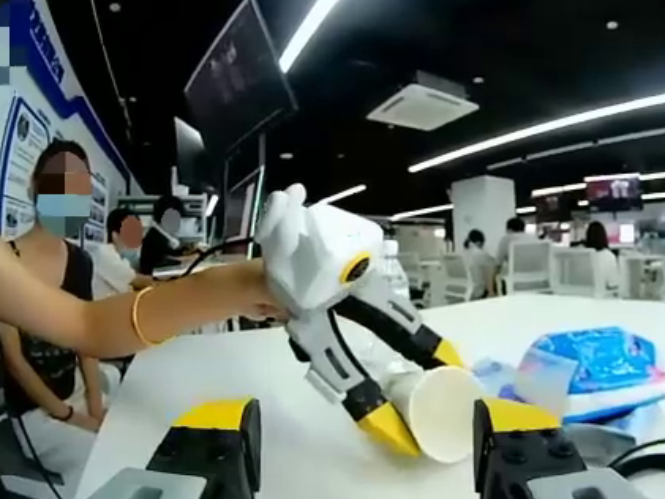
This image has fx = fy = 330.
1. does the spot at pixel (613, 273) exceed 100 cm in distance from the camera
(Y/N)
Y
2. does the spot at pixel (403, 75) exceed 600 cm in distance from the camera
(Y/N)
N
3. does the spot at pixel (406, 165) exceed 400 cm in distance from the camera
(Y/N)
Y
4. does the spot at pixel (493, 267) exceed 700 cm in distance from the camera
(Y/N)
N
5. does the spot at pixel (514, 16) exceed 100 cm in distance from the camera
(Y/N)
Y
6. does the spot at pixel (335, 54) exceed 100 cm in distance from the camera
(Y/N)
Y
